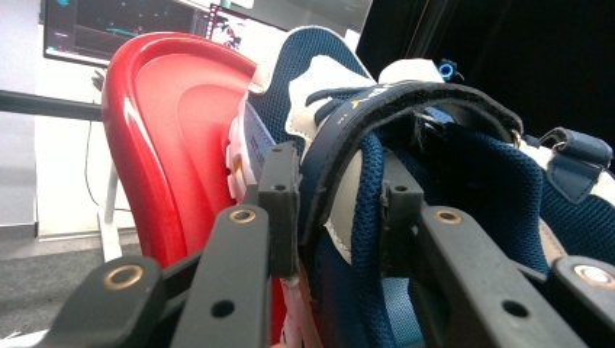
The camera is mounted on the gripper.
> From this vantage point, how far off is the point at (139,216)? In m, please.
0.136
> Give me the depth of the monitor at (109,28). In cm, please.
122.8
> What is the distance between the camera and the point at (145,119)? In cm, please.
15.6
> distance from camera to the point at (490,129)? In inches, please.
4.6
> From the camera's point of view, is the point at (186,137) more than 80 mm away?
Yes.
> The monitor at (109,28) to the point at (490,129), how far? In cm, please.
150.5
